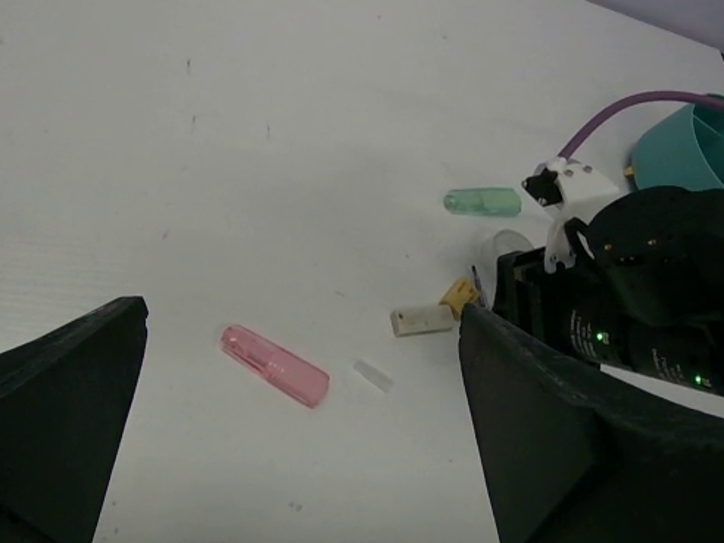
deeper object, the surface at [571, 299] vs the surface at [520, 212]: surface at [520, 212]
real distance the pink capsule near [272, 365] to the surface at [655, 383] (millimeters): 396
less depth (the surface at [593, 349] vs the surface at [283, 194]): surface at [593, 349]
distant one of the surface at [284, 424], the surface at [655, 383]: surface at [655, 383]
